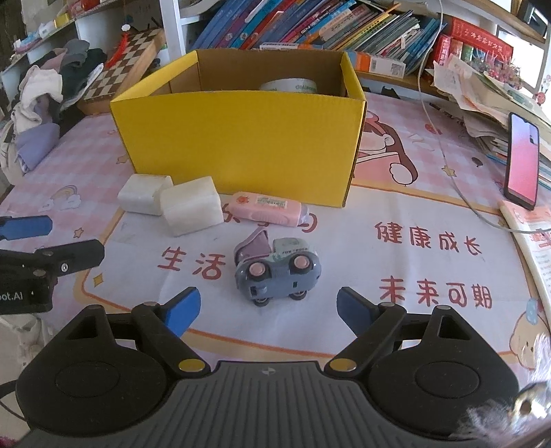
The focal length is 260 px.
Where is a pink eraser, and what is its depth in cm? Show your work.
Pixel: (249, 206)
Opposite edges: (229, 202), (307, 216)
Apparent size = sqrt((307 - 229)^2 + (216 - 202)^2) = 79 px
True size ≈ 7.3 cm
Distance from the camera = focal length * true size / apparent size = 260 * 7.3 / 79 = 24.0 cm
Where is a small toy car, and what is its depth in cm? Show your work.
Pixel: (289, 270)
Opposite edges: (236, 271), (318, 257)
Apparent size = sqrt((318 - 236)^2 + (271 - 257)^2) = 83 px
True size ≈ 5.6 cm
Distance from the camera = focal length * true size / apparent size = 260 * 5.6 / 83 = 17.5 cm
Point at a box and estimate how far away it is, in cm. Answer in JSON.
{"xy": [199, 117], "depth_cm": 19.8}
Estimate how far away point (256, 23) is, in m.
0.471
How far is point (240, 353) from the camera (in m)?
0.168
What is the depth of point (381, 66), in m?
0.443
